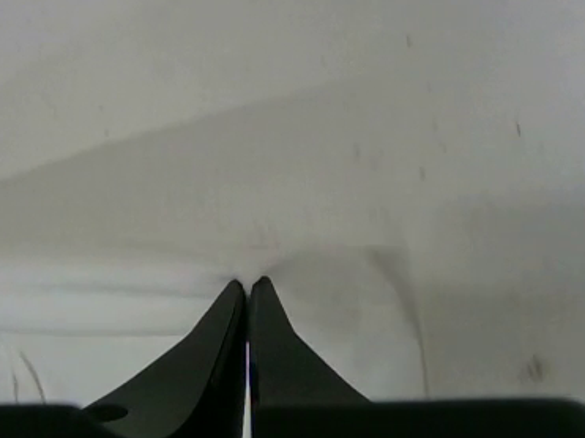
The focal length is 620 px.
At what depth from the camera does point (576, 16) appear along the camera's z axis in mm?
188

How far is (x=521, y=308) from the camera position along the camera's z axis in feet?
0.68

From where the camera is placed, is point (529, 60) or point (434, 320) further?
point (434, 320)

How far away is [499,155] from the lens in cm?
20.6

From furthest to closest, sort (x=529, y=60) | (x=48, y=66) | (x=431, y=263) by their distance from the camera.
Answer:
(x=48, y=66) > (x=431, y=263) > (x=529, y=60)

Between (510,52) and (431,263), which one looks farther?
(431,263)

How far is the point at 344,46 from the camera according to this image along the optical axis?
230 millimetres

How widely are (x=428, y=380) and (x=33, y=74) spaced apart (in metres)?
0.26

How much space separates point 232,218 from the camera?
26.9 cm

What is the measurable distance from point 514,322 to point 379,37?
0.359 feet

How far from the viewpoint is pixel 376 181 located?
9.07 inches

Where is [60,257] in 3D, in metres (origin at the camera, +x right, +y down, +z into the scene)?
(-0.128, 0.021, 0.337)

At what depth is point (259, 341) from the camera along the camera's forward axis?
0.10 m

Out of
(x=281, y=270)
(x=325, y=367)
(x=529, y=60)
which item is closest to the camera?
(x=325, y=367)

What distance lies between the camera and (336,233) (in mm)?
242

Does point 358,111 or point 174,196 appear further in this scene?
point 174,196

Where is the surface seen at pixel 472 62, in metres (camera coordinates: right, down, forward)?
(0.059, -0.052, 0.206)

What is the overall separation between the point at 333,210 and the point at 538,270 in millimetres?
77

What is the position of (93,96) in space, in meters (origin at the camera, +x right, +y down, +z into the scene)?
(-0.100, -0.061, 0.307)

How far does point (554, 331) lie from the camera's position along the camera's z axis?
0.20 m

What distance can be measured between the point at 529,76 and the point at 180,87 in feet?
0.49

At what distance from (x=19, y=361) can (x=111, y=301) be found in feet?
0.33

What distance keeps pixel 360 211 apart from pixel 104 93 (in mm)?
148
